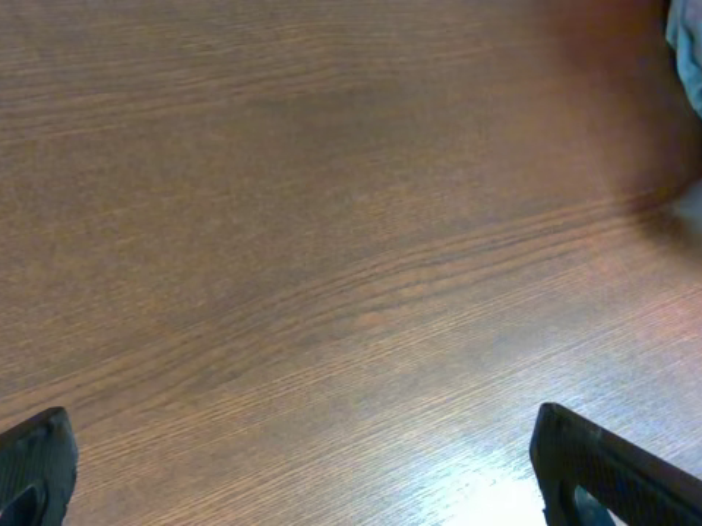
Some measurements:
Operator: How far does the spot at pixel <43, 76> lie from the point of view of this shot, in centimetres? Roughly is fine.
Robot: 27 centimetres.
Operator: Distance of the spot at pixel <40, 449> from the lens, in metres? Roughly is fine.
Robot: 0.08 metres.
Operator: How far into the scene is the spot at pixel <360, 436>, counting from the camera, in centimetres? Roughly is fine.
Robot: 30 centimetres.
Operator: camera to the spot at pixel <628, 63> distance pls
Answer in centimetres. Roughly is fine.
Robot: 47 centimetres.
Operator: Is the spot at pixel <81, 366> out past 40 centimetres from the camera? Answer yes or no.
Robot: No.
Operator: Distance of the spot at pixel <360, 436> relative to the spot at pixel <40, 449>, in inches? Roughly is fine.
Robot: 9 inches.
